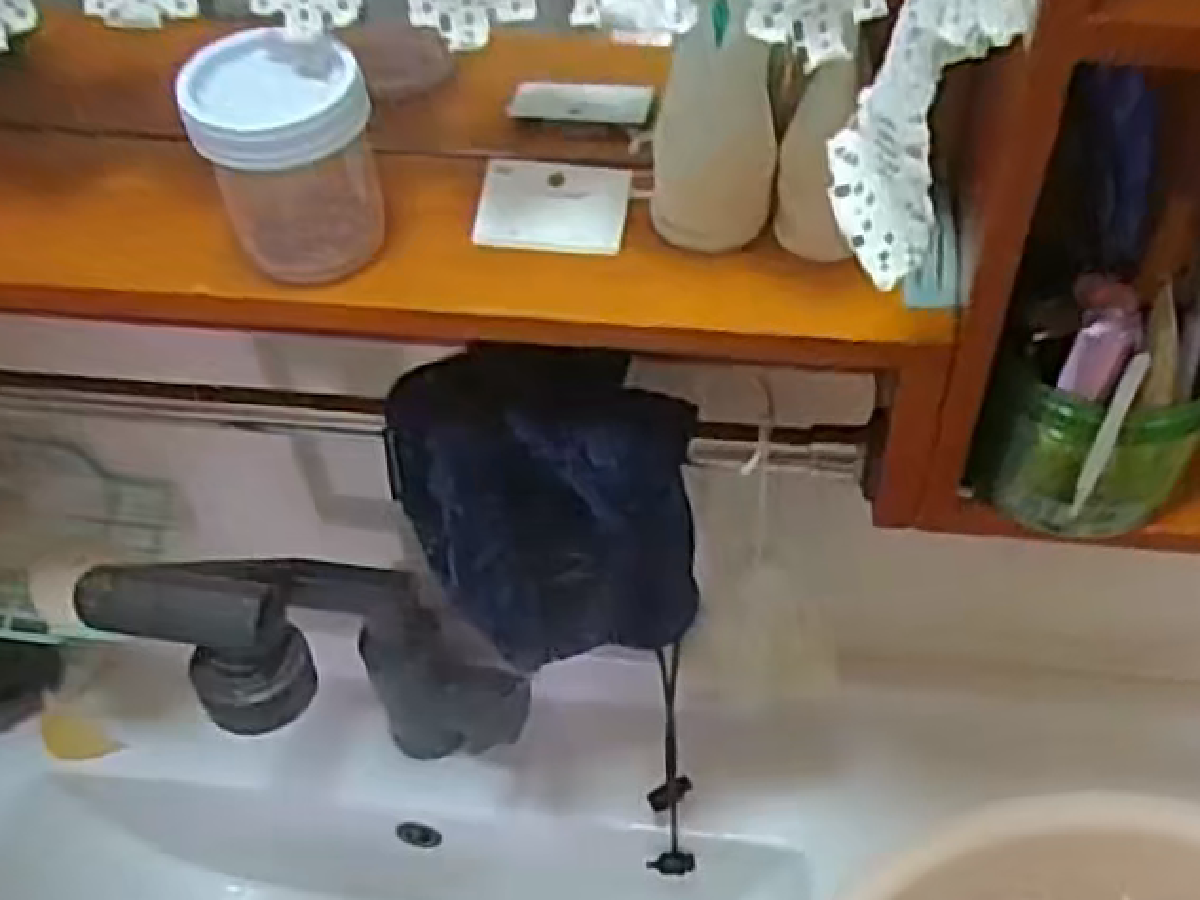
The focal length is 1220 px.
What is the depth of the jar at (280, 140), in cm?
41.5
